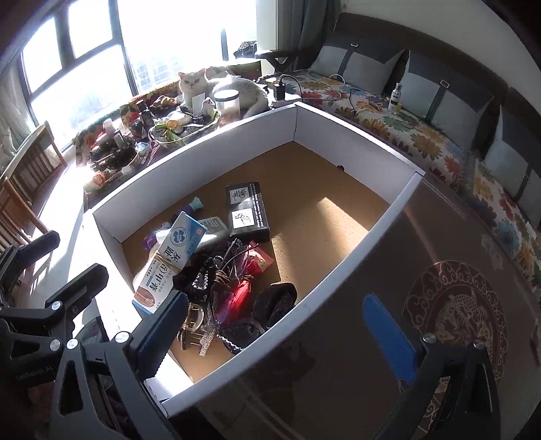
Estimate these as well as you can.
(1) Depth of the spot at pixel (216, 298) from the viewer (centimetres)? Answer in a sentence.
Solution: From the lens, the spot at pixel (216, 298) is about 23.2 centimetres away.
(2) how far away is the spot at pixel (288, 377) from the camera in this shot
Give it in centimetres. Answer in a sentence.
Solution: The distance from the camera to the spot at pixel (288, 377) is 21.2 centimetres.
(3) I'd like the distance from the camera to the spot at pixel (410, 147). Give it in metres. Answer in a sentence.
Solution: The distance from the camera to the spot at pixel (410, 147) is 0.638 metres.
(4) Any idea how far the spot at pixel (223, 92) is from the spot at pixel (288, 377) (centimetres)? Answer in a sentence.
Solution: The direct distance between the spot at pixel (223, 92) and the spot at pixel (288, 377) works out to 78.6 centimetres.
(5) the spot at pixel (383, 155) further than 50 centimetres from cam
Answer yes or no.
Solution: no
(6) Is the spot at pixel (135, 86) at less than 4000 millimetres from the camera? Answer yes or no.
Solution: yes
